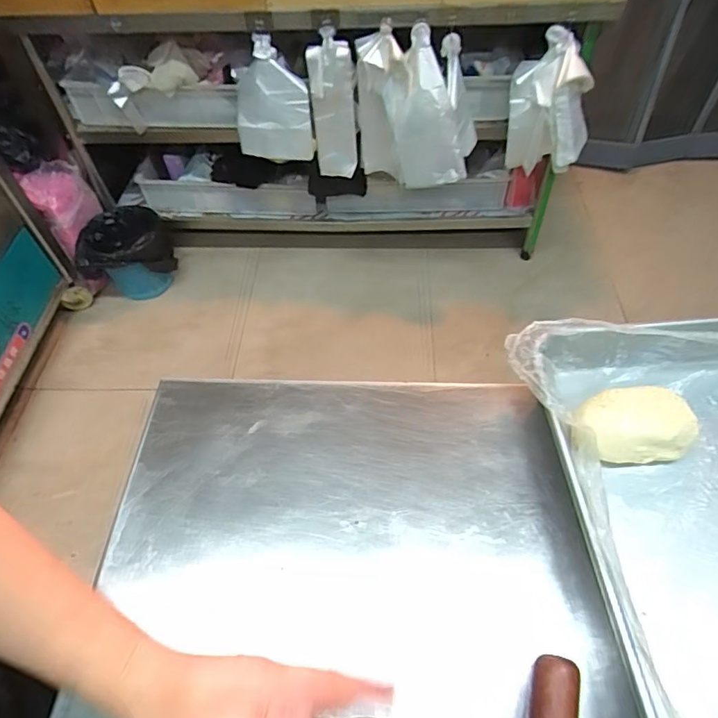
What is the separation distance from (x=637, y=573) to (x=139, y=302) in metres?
1.738

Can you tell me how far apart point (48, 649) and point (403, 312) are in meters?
1.541

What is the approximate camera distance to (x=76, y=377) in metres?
1.567

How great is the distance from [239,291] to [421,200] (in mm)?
707

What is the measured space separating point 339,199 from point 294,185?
0.487ft

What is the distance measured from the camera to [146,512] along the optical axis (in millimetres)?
408

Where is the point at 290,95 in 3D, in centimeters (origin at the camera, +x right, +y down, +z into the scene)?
(-17.2, -66.1, 128.3)

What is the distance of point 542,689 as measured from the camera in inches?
12.20

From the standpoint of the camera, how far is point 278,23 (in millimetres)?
1223

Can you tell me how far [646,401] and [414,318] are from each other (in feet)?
4.075

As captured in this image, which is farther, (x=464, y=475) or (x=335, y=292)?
(x=335, y=292)

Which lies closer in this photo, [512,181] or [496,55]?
[496,55]

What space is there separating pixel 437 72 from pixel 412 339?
2.396 feet

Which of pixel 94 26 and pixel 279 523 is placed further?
pixel 94 26

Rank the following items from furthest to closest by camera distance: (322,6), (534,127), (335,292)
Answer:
1. (335,292)
2. (534,127)
3. (322,6)

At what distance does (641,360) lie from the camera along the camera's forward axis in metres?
0.454

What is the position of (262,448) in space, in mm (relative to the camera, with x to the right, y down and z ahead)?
(-83, 77, 441)

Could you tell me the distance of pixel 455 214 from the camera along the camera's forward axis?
167.8 centimetres

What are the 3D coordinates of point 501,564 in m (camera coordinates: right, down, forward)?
(0.106, 0.154, 0.383)

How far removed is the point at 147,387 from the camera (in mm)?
1544

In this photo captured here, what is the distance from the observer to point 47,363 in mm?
1616

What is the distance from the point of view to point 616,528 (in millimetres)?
389

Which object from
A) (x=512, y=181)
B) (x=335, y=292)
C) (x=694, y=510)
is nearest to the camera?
(x=694, y=510)
